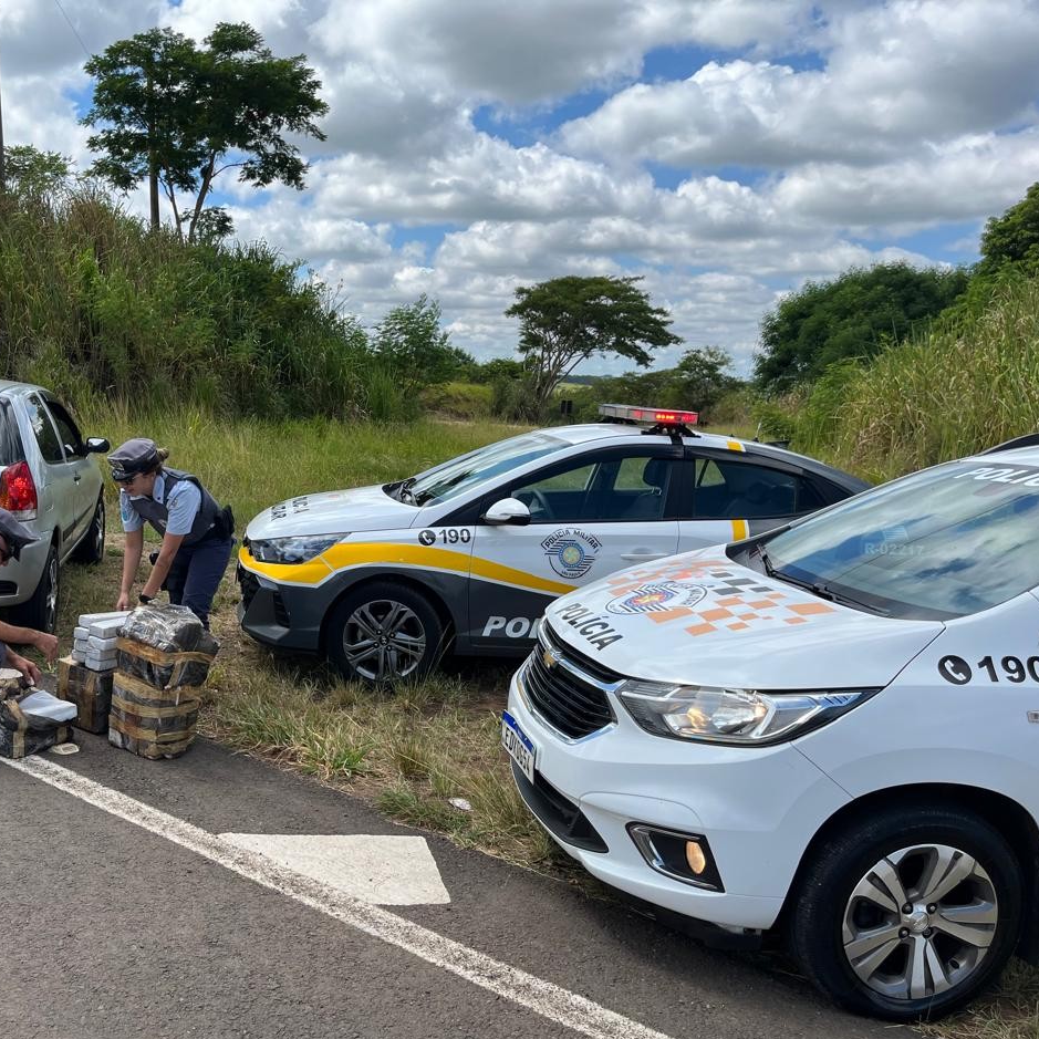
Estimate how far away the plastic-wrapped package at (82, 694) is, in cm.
525.8
